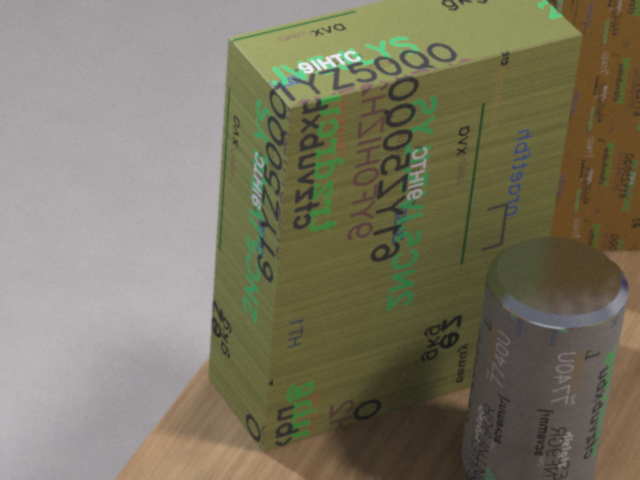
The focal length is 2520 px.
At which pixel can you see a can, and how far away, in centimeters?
[543,362], 115.9 centimeters

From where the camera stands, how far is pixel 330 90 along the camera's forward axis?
112.2 cm

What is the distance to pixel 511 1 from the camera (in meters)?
1.191

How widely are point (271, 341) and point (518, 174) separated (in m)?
0.143

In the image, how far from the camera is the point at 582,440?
3.924ft

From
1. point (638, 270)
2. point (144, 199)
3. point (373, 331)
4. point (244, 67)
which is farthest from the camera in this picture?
point (144, 199)

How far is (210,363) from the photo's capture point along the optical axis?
127.0 cm

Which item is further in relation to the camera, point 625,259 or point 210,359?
point 625,259

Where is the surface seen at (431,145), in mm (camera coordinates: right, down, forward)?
(52, -44, 1168)

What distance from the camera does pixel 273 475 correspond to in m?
1.226

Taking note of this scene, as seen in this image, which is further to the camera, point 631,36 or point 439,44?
point 631,36

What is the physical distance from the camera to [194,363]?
7.853ft

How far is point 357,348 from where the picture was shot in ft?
4.024

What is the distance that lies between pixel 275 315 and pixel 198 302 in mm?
1285

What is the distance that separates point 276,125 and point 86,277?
4.509 ft

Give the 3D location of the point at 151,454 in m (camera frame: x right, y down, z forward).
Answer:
(-0.082, 0.105, 1.231)

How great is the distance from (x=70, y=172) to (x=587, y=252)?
1486 mm

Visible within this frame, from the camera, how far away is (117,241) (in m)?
2.532
